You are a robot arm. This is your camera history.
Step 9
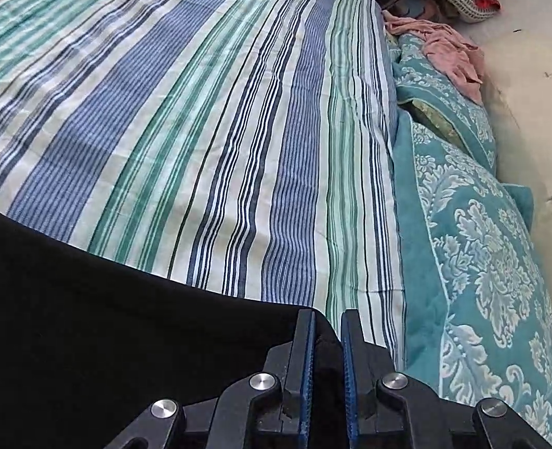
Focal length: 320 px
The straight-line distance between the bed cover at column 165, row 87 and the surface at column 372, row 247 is 12 inches.
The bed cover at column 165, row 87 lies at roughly 12 inches from the camera.
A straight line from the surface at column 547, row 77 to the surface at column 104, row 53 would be 43 inches long.
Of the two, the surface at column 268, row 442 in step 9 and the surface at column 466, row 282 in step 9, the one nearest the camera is the surface at column 268, row 442 in step 9.
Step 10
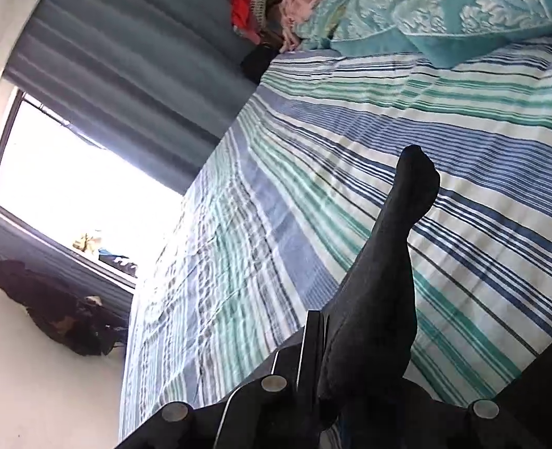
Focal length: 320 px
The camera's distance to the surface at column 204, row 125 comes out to 91 inches.
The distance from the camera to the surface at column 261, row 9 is 68 inches.
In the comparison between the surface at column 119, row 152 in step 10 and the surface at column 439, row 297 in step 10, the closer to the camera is the surface at column 439, row 297 in step 10.
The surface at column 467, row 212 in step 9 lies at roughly 15 inches from the camera.
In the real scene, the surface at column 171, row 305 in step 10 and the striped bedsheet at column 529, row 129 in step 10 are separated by 37 inches, point to point.
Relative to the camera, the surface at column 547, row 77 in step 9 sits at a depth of 25 inches.
